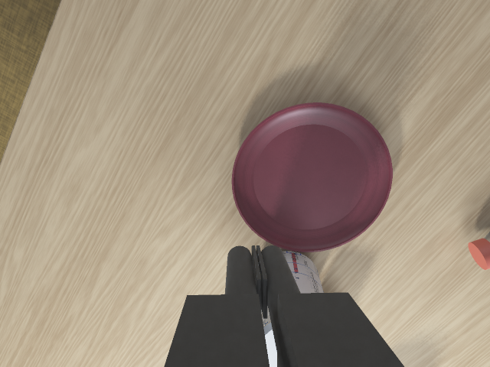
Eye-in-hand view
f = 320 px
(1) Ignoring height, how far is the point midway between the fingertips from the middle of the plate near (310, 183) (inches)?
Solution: 2.3 in.
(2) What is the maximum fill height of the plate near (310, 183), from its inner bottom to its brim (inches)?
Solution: 0.4 in.
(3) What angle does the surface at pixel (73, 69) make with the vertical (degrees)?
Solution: 90°.
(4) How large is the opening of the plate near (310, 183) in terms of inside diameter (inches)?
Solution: 6.2 in.
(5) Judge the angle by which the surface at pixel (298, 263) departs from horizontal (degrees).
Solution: 90°.
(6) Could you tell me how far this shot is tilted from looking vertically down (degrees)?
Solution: 20°.
